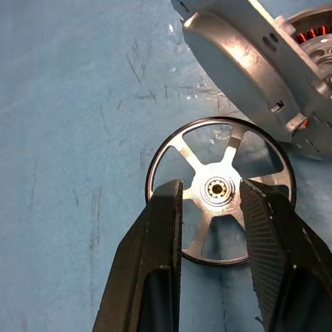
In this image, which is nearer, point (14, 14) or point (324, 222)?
point (324, 222)

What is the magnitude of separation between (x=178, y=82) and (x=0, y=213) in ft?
0.62

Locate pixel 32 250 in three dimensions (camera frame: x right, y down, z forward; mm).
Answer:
(-102, 65, 215)

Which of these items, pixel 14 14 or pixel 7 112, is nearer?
pixel 7 112

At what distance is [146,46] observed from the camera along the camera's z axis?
0.803ft

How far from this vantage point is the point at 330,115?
0.09m

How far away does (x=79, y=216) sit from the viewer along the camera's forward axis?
209 millimetres

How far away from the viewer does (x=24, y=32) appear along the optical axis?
0.34 m

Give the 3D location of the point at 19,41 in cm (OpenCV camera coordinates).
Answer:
(-17.3, -14.8, 33.6)

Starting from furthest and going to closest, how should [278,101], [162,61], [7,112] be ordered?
1. [7,112]
2. [162,61]
3. [278,101]

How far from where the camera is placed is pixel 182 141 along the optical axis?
0.592 ft

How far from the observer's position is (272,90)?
0.10 meters

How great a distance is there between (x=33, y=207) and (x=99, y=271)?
87mm

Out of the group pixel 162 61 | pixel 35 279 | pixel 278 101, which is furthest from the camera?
pixel 162 61

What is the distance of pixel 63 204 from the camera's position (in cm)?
21.9

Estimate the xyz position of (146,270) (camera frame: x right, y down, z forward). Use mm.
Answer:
(-4, 24, 61)

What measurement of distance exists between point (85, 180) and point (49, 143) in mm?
60

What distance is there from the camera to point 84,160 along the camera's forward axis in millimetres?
226

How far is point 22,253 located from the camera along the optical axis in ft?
0.72

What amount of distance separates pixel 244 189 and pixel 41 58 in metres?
0.29

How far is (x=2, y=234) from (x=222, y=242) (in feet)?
0.61

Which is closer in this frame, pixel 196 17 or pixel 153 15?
pixel 196 17
